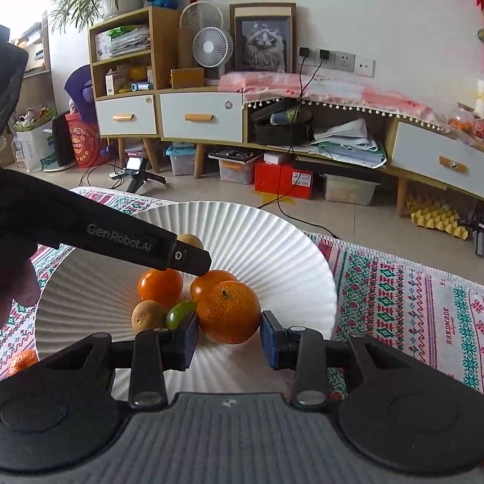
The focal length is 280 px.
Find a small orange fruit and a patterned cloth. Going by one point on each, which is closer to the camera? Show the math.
Small orange fruit: pixel (229, 316), depth: about 13.2 cm
Patterned cloth: pixel (422, 315), depth: about 19.7 cm
Depths: 13.2 < 19.7
Closer: small orange fruit
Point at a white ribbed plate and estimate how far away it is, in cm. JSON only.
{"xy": [89, 296], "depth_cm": 19.5}
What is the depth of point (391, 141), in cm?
77.7
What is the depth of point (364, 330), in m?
0.190
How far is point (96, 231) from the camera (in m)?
0.092
